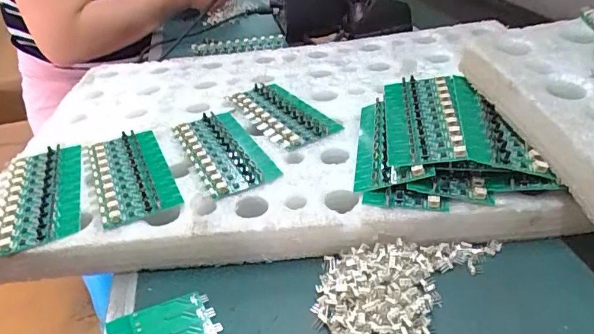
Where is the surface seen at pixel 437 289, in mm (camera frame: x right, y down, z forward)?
(97, 84, 325)

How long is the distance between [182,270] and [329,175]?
0.455ft

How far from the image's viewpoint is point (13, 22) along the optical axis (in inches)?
33.41

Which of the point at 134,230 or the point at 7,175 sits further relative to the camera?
the point at 7,175

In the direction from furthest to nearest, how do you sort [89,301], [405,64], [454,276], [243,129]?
[89,301], [405,64], [243,129], [454,276]

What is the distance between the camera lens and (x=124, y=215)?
36.7cm

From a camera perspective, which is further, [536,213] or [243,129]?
[243,129]

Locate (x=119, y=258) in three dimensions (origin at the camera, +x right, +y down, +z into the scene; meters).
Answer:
(-0.134, 0.069, 0.355)

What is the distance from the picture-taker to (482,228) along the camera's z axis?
0.344 m

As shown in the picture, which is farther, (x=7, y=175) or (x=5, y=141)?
(x=5, y=141)

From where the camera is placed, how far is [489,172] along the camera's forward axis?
34.7 cm

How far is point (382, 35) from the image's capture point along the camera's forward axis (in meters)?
0.653

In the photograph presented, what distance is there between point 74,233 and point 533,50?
0.406 meters

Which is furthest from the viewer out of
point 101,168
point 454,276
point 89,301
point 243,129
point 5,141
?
point 5,141

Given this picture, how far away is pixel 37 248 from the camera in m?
0.350

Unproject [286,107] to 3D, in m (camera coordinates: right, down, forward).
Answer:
(-0.011, -0.061, 0.483)

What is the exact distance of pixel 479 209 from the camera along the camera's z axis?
1.112ft

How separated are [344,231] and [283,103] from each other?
0.626 ft

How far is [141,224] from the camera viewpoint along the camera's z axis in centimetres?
35.7

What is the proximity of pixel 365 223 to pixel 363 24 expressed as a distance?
43.9cm

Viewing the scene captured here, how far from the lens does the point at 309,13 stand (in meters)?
0.813

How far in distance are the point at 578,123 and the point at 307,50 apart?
0.389 m

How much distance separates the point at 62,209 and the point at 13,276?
6.0 cm
